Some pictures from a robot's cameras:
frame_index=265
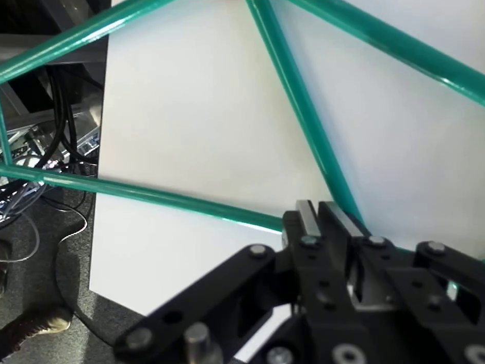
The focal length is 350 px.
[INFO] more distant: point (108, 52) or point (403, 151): point (108, 52)
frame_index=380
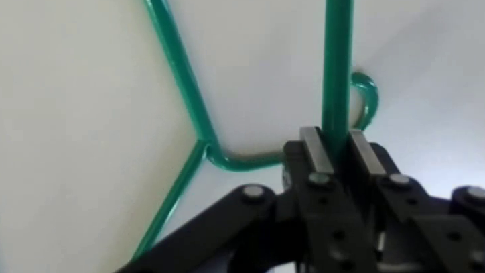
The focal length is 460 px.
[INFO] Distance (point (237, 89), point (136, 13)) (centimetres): 6.8
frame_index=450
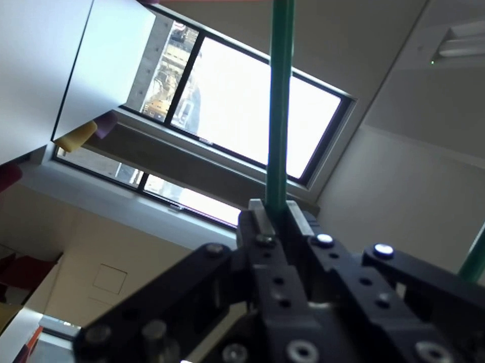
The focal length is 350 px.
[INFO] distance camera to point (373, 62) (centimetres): 337.8
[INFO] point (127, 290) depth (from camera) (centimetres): 308.9
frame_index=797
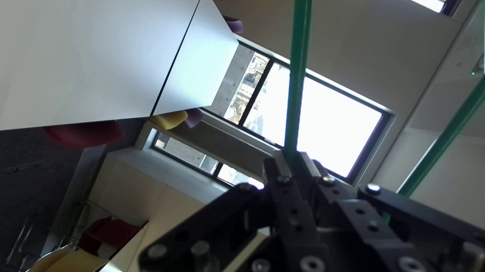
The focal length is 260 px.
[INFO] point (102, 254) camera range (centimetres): 227.9
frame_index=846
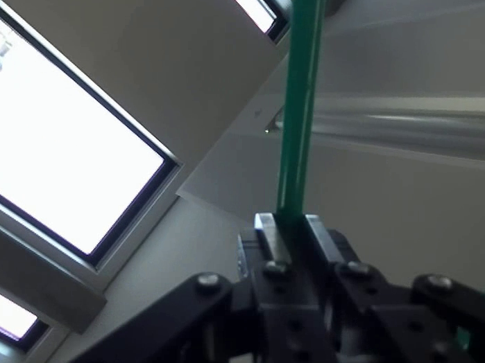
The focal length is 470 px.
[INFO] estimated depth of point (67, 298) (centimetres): 308.8
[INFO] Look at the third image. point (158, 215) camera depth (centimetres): 339.1
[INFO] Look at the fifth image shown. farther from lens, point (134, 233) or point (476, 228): point (134, 233)
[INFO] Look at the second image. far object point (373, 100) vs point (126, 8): point (373, 100)
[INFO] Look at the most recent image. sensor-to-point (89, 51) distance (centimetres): 308.9
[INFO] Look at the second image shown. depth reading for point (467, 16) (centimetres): 27.2
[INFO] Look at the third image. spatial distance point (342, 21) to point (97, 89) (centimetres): 236.7
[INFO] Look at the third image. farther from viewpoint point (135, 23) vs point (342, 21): point (342, 21)
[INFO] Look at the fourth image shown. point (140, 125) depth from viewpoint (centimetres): 334.3
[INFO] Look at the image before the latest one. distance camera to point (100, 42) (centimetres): 82.3
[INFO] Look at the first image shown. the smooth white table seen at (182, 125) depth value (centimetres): 18.5
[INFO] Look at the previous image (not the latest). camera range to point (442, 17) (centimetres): 294.9
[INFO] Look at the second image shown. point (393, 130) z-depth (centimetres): 31.1
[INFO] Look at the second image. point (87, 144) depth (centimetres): 22.3
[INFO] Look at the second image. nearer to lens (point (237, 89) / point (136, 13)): point (136, 13)
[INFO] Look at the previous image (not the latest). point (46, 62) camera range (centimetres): 67.2
